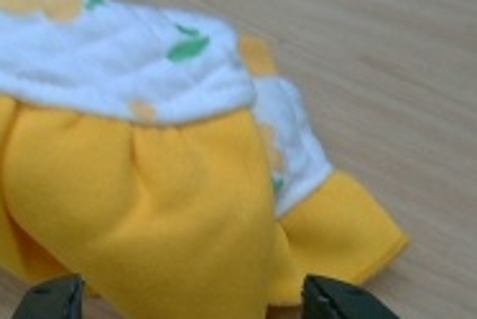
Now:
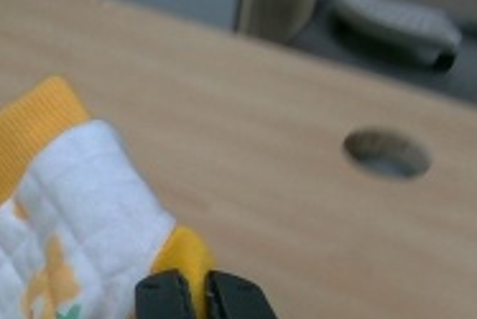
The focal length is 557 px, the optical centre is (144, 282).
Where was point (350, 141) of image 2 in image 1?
out of view
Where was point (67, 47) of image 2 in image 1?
out of view
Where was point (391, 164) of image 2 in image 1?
out of view
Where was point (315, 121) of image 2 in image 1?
out of view
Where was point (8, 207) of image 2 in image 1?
out of view
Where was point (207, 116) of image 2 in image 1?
out of view
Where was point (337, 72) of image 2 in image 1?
out of view
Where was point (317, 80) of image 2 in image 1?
out of view
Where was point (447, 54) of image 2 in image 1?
out of view
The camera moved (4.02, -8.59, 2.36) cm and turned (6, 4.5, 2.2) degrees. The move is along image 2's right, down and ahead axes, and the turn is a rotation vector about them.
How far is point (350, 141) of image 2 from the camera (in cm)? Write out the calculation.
Same point in image 1: out of view, so can't triangulate
Estimated depth ≈ 32.4 cm
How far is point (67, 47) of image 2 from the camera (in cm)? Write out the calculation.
Same point in image 1: out of view, so can't triangulate
Estimated depth ≈ 39.2 cm
